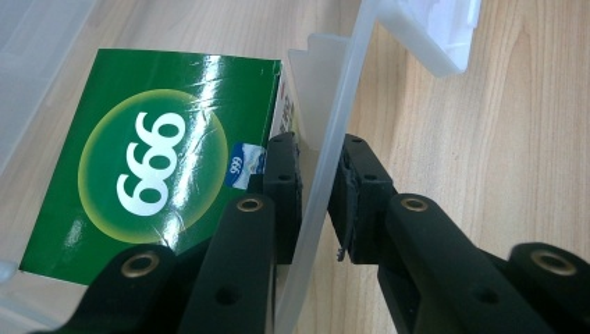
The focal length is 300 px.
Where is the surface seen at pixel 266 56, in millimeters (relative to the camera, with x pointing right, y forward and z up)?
(-19, 199, 73)

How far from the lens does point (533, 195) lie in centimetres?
15.8

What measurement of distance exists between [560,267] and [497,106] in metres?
0.14

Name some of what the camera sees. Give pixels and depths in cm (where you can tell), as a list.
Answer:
- thin translucent bin wall [327, 167]
- green box [152, 160]: 10.2 cm

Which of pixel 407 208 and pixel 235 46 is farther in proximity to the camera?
pixel 235 46

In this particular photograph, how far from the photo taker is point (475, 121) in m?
0.17

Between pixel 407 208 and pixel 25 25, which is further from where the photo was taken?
pixel 25 25

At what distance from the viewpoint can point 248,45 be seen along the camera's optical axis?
20.4 cm

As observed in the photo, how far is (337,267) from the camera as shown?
0.16m

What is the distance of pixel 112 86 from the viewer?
111mm

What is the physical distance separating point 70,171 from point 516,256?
129 mm

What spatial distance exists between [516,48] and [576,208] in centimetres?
9.8

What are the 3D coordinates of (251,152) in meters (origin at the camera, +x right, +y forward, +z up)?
(-0.013, 0.089, 0.004)

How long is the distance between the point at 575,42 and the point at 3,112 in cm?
37.5

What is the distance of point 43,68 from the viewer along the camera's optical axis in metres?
0.22

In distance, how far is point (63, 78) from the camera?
0.703 ft

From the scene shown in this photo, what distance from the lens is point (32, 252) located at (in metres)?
0.09

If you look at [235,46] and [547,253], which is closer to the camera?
[547,253]
